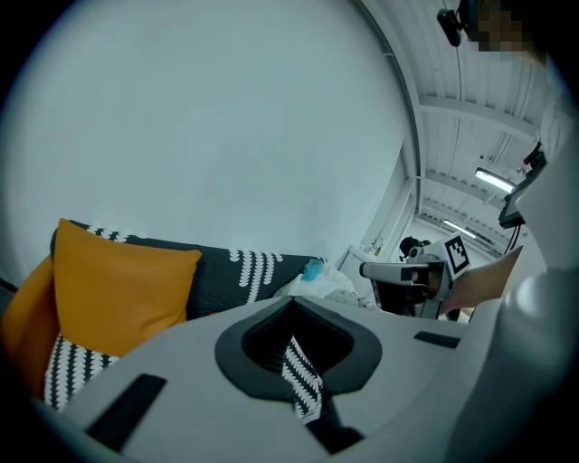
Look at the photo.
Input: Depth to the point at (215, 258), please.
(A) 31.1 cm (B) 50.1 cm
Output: B
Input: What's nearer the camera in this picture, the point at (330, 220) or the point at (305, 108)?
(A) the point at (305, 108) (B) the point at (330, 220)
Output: A
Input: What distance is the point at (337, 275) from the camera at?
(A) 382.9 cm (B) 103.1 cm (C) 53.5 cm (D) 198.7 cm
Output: B
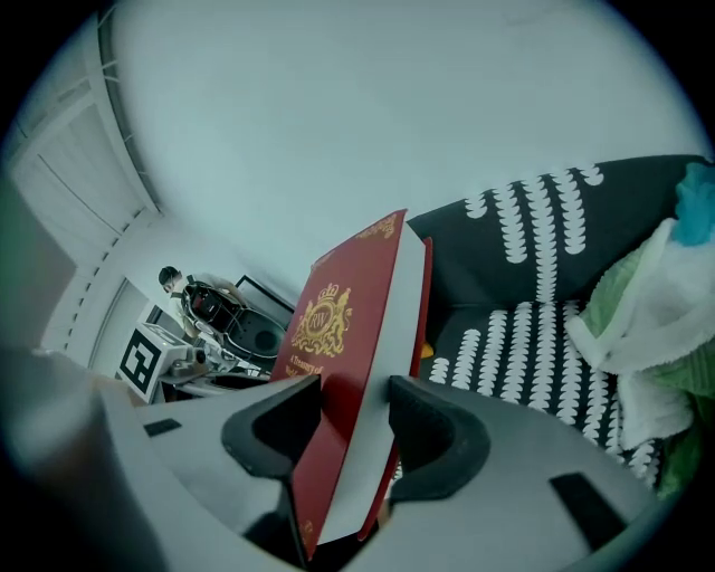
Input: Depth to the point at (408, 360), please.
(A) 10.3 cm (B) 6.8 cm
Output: A
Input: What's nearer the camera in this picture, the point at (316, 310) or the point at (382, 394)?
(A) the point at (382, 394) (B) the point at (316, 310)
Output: A
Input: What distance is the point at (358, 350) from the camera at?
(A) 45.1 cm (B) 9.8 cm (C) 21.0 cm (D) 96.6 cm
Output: B
